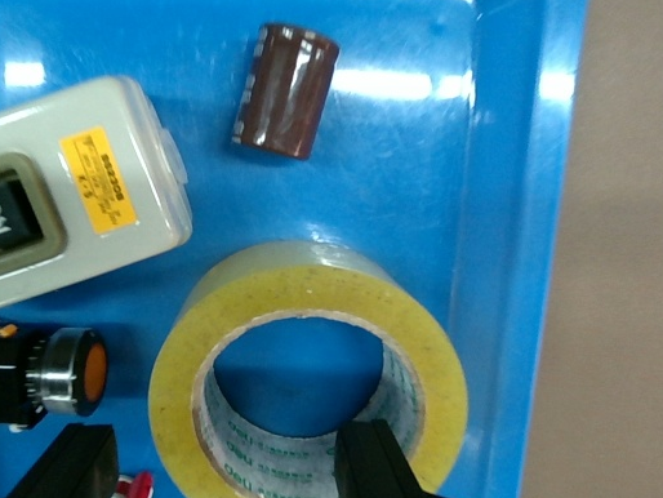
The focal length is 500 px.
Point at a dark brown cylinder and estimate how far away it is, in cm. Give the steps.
Pixel: (286, 90)
Endpoints: (269, 151), (303, 29)
Size in the image = √((303 − 269)² + (151 − 29)²) = 127 px
Actual size ≈ 4.2 cm
Depth = focal length × actual size ÷ size in the image = 500 × 4.2 ÷ 127 = 16.5 cm
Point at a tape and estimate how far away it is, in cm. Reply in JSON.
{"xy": [428, 373], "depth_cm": 17.2}
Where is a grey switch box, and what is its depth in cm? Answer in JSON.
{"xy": [16, 204], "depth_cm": 14.9}
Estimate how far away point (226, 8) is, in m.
0.19
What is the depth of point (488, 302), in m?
0.20
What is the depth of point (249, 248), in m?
0.21
